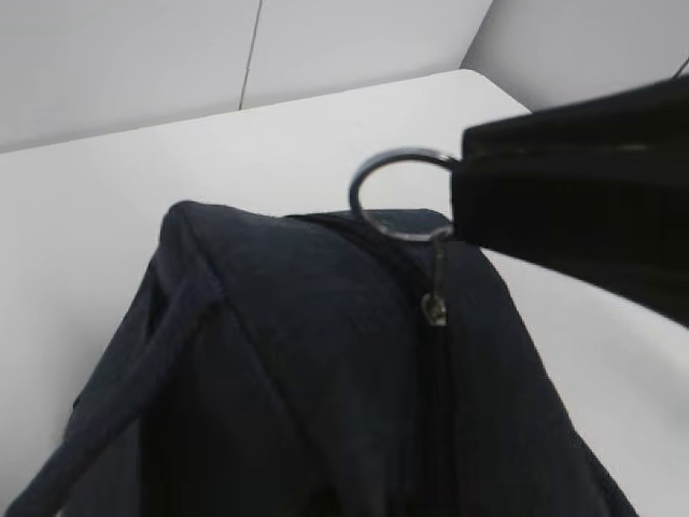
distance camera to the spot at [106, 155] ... 17.0 in
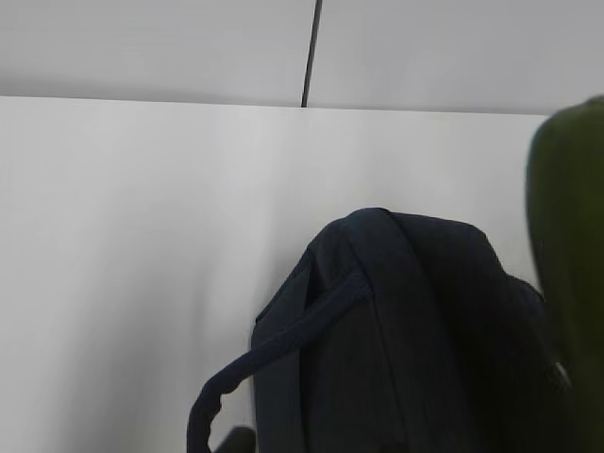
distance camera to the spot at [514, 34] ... 18.6 in
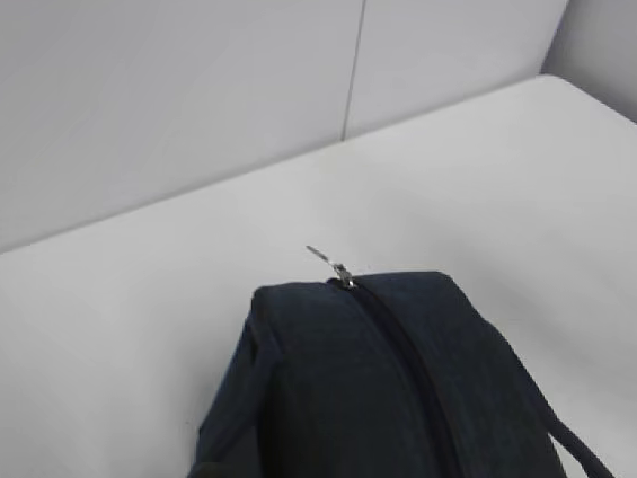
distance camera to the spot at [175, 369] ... 17.4 in
